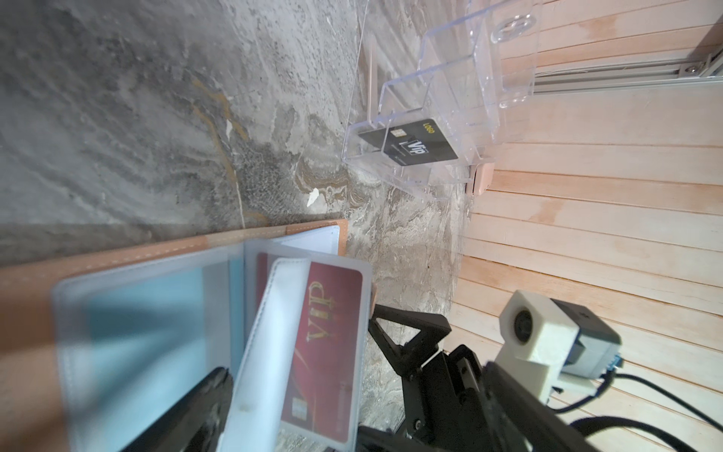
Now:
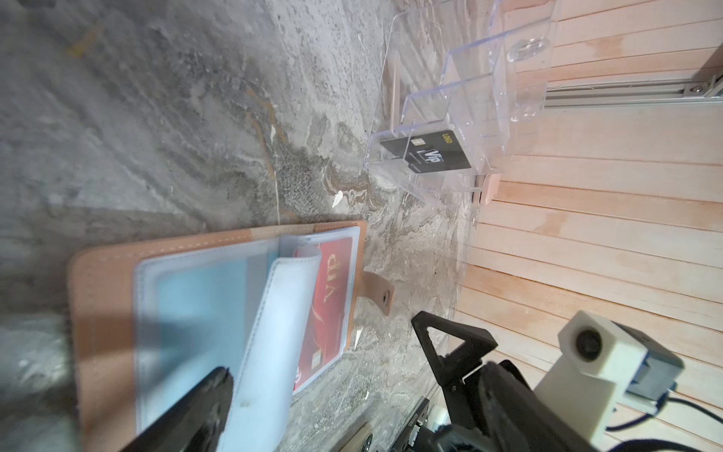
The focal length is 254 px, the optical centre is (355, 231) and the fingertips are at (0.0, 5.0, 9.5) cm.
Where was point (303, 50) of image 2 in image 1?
[260, 35]
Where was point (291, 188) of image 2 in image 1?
[256, 189]
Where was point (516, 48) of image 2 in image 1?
[500, 27]
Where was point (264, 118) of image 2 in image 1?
[217, 112]
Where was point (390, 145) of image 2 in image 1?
[370, 138]
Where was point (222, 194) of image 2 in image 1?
[170, 199]
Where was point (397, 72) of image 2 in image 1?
[373, 58]
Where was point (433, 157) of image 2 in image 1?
[417, 149]
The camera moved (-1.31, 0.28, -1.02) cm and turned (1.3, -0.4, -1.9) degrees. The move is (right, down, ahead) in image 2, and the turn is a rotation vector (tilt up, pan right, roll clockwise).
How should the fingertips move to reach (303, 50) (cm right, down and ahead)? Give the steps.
Same point in image 1: (260, 35)
Lens distortion: small
With the camera's turn undone = (260, 35) rotated by (-1.3, 0.4, 1.9) degrees = (270, 42)
Parallax in x = 270 - 303 = -33 px
Pixels from centre = 270 - 355 = -85 px
Depth = (focal length · move right - pixels from centre · move ahead) / parallax = (254 · (-1.31) - (-85) · (-1.02)) / (-33) = (-332.74 - 86.7) / (-33) = -419.44 / (-33) = 12.7 cm
Right of the camera ≈ -2.6 cm
Down from the camera ≈ -8.5 cm
From the fingertips = (right, down, depth) - fingertips = (-2.6, -8.5, 12.7) - (0.0, 5.0, 9.5) = (-2.6, -13.5, 3.2) cm
Is that point where the fingertips would close? no
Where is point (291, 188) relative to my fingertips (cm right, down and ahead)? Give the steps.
Same point in image 1: (256, 189)
Lens distortion: small
With the camera's turn undone = (256, 189) rotated by (-1.3, 0.4, 1.9) degrees = (260, 192)
Parallax in x = 260 - 291 = -31 px
Pixels from centre = 260 - 355 = -95 px
Depth = (focal length · move right - pixels from centre · move ahead) / parallax = (254 · (-1.31) - (-95) · (-1.02)) / (-31) = (-332.74 - 96.9) / (-31) = -429.64 / (-31) = 13.9 cm
Right of the camera ≈ -3.5 cm
Down from the camera ≈ -2.2 cm
From the fingertips = (right, down, depth) - fingertips = (-3.5, -2.2, 13.9) - (0.0, 5.0, 9.5) = (-3.5, -7.2, 4.4) cm
Is that point where the fingertips would close? no
